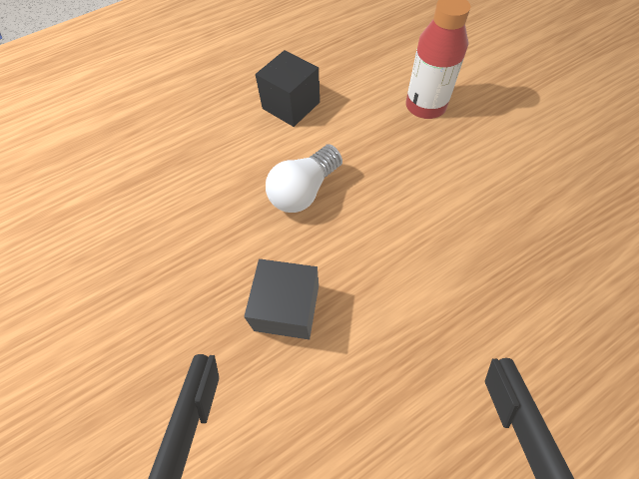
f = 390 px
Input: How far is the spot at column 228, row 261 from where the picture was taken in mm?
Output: 365 millimeters.
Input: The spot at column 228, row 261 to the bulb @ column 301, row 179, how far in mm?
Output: 104 millimeters.
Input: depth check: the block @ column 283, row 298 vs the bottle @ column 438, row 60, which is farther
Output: The bottle.
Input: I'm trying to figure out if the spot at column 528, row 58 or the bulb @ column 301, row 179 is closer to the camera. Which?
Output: The bulb @ column 301, row 179.
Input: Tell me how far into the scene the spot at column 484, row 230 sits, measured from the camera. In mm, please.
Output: 373 millimeters.
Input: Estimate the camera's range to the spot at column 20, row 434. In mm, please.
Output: 301 millimeters.
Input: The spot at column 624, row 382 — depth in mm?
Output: 306 millimeters.
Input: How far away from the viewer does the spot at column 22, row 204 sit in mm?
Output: 403 millimeters.
